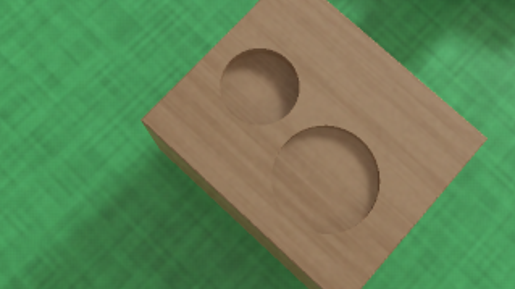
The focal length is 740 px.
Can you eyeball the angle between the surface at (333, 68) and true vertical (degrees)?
90°
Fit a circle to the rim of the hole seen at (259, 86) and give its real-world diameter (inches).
1.3 in
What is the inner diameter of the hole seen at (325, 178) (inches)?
1.7 in
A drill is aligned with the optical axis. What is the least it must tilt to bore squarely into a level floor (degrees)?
10°
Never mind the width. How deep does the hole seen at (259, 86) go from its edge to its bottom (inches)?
0.3 in
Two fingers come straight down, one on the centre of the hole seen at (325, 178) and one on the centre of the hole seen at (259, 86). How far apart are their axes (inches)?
1.9 in
